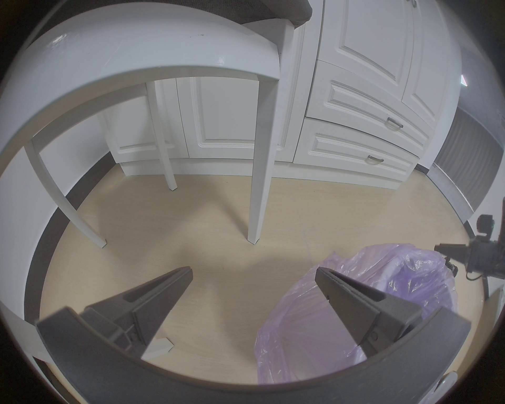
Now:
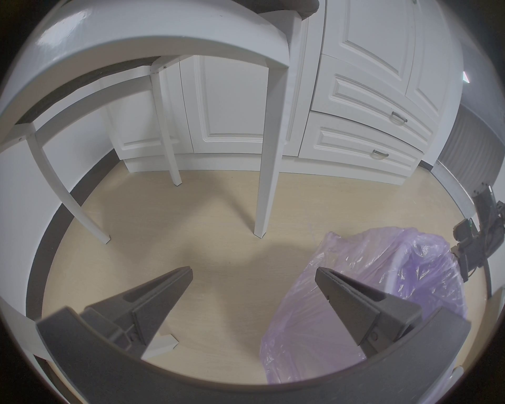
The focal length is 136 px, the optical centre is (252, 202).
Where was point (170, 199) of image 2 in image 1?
[165, 204]
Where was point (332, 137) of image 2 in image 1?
[327, 143]
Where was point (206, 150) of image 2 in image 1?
[201, 155]
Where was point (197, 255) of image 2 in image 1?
[191, 261]
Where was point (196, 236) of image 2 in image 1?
[190, 241]
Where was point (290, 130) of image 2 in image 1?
[284, 136]
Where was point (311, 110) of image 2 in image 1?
[306, 117]
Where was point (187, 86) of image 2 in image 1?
[182, 92]
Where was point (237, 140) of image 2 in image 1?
[232, 146]
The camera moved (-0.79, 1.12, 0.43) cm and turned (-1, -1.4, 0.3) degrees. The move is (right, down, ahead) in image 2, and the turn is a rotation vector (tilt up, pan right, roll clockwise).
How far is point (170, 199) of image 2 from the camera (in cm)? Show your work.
Match in image 1: (165, 204)
Lens distortion: too large to triangulate
Depth by eye ≈ 43.8 cm
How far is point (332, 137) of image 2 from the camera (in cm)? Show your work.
Match in image 1: (327, 143)
Lens distortion: too large to triangulate
Depth by eye ≈ 43.4 cm
